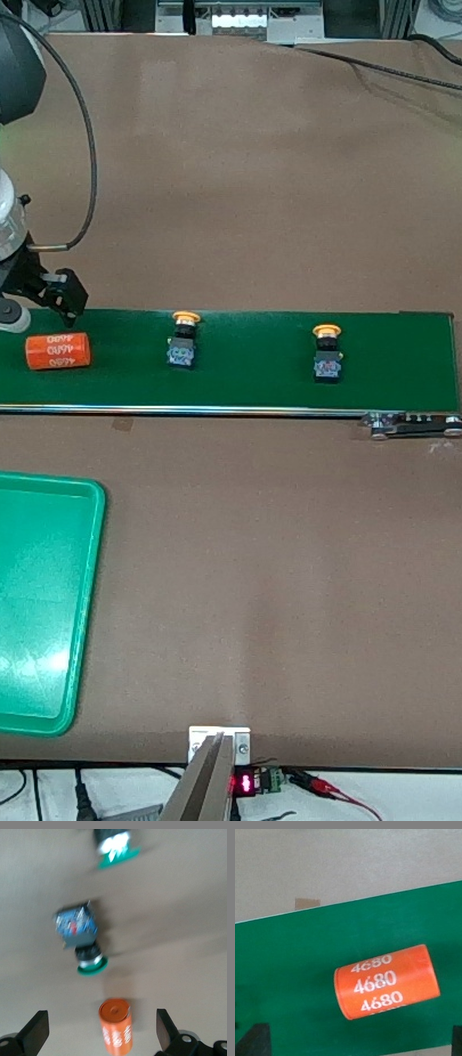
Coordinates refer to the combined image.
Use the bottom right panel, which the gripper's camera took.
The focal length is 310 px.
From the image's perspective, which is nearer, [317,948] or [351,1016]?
[351,1016]

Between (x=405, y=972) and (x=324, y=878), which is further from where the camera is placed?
(x=324, y=878)

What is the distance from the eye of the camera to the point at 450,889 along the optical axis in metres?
0.265

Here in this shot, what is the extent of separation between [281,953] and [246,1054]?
173 mm

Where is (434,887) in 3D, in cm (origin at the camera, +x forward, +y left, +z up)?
(26.7, -7.7, 4.9)

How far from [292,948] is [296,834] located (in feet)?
0.455

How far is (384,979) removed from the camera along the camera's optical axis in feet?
0.670

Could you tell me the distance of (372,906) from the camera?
0.279 meters

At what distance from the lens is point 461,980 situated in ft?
0.904

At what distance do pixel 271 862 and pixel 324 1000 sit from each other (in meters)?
0.172

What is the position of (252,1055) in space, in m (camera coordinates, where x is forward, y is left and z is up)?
(0.138, 0.039, -0.047)

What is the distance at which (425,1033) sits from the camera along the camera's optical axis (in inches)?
11.31

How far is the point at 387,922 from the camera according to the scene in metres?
0.279

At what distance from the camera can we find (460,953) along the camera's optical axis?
272 millimetres

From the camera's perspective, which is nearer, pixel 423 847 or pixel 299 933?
pixel 299 933

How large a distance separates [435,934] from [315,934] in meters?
0.109

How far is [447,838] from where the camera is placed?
0.325 metres
